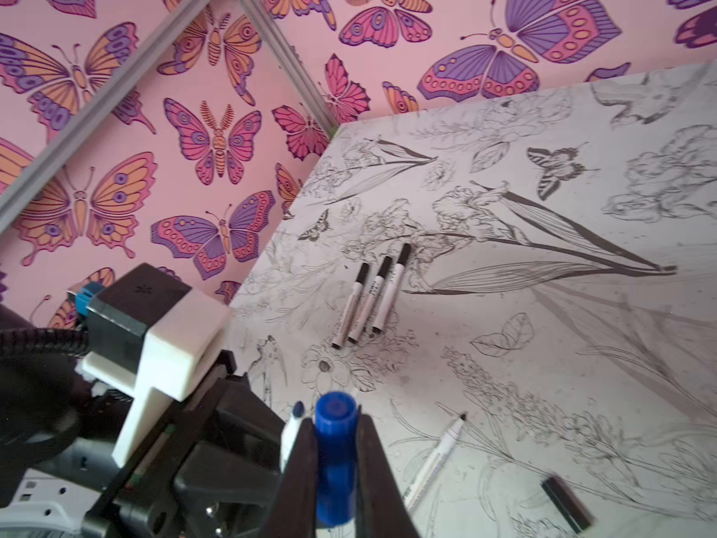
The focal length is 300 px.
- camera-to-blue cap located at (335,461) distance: 8.5 cm
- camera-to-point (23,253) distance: 45.7 cm
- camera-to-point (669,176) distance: 35.1 cm
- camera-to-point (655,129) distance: 38.3 cm
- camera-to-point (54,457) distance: 16.1 cm
